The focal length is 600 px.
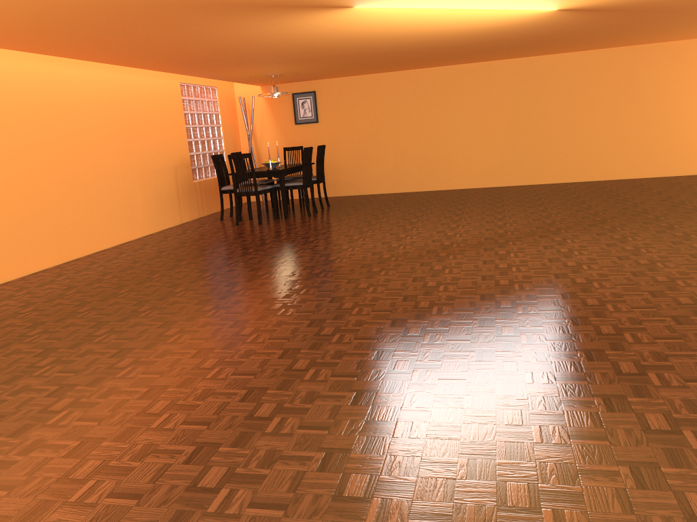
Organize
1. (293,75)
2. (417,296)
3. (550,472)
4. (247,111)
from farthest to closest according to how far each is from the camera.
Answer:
(247,111)
(293,75)
(417,296)
(550,472)

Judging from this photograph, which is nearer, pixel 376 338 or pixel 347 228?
pixel 376 338

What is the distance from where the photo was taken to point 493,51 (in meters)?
7.07

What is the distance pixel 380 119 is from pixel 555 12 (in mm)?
4139

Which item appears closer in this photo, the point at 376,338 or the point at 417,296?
the point at 376,338

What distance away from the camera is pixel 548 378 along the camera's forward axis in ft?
7.17

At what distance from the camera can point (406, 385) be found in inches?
87.8

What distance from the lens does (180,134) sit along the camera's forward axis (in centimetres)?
750

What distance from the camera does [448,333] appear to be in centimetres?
274

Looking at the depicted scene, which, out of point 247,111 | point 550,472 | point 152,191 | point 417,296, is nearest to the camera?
point 550,472

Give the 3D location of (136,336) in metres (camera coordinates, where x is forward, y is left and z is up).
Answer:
(3.09, 1.08, -0.39)

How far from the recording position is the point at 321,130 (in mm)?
8947

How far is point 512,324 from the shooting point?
9.14 feet

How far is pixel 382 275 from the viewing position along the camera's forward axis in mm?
3934

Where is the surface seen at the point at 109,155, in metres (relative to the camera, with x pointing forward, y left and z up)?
(6.11, 2.42, 1.07)

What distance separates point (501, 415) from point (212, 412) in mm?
995

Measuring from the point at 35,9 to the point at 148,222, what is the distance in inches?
145

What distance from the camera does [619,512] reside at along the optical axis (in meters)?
1.43

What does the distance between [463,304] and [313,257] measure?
5.94ft

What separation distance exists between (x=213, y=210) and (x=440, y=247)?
177 inches

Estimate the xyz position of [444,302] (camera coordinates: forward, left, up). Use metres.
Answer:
(3.22, -0.51, -0.22)

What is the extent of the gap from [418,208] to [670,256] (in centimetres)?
349

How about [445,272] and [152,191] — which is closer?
[445,272]
